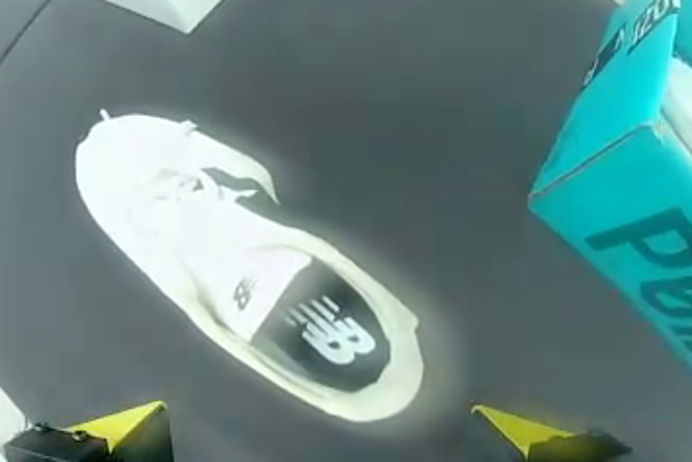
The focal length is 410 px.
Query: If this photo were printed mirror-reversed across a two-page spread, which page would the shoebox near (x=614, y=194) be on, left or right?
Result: left
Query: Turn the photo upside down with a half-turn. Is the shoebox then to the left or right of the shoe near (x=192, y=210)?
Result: left
